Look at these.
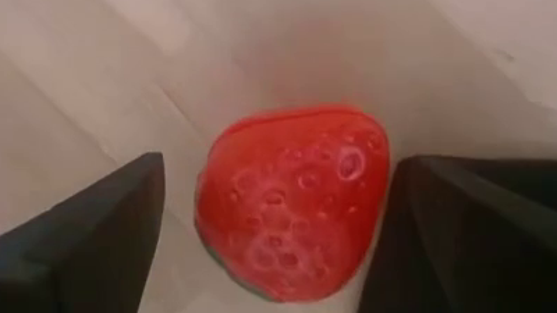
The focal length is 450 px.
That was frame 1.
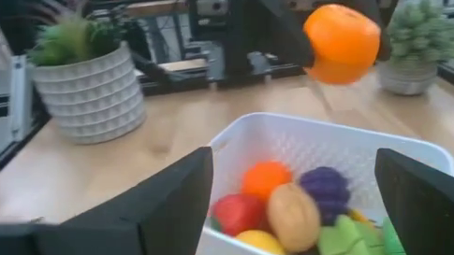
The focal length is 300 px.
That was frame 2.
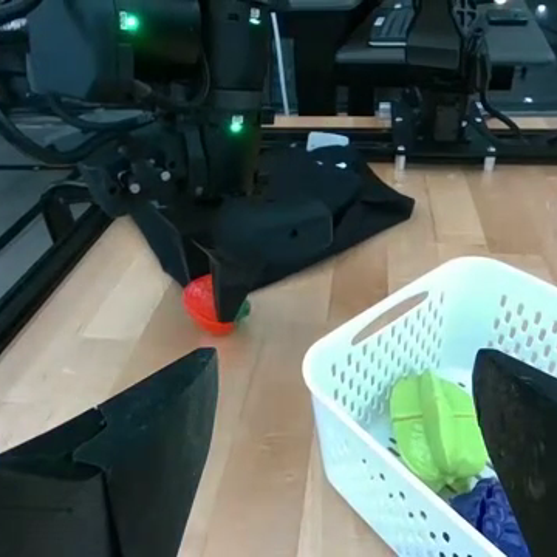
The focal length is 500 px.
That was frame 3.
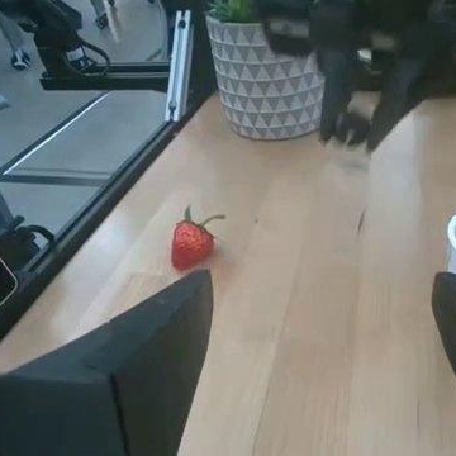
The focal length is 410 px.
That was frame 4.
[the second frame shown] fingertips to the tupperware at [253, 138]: 8.4 in
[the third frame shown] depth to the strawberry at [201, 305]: 14.3 in
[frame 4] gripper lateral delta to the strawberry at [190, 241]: Left by 3.3 in
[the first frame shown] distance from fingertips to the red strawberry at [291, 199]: 0.6 in
